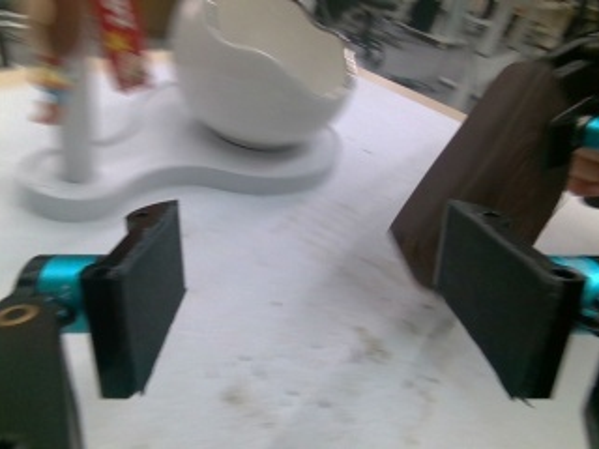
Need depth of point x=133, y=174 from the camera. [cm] 23.9
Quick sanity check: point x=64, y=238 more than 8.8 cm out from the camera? yes
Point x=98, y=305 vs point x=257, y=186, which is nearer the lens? point x=98, y=305
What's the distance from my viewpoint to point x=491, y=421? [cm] 19.2
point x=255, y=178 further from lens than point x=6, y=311 yes
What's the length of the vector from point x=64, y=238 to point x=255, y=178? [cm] 12.2
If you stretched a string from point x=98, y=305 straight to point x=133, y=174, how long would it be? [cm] 18.2
